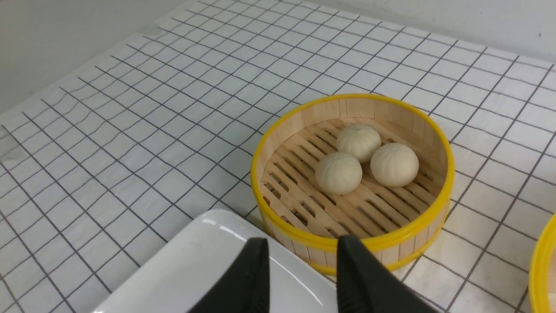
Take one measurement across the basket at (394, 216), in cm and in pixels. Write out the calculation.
Physical span ≈ 20.6 cm
Edges: (254, 193), (454, 173)
Apparent span = √((454 − 254)² + (193 − 173)²) = 201 px
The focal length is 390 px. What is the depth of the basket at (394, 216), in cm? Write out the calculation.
Depth = focal length × physical span ÷ apparent span = 390 × 20.6 ÷ 201 = 40.0 cm
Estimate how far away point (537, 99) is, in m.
0.523
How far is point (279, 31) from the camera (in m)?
0.762
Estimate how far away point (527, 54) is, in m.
0.578
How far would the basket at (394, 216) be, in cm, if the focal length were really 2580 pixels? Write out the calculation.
Depth = focal length × physical span ÷ apparent span = 2580 × 20.6 ÷ 201 = 264.4 cm
